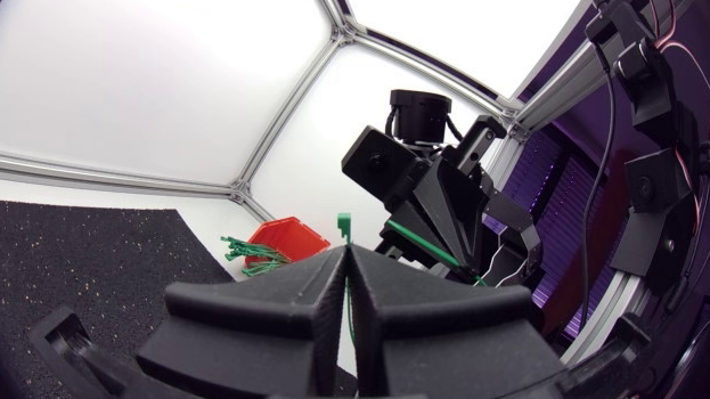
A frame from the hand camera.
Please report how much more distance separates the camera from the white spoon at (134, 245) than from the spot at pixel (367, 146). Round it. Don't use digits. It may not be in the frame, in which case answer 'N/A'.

N/A

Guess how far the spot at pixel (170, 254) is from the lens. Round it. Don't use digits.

forty-one centimetres

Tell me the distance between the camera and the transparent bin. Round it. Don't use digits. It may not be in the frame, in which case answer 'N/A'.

N/A

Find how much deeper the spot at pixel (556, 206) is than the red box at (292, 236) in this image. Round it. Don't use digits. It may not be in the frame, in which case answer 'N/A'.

one hundred twenty-seven centimetres

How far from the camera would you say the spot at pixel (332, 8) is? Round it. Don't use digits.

sixty-seven centimetres

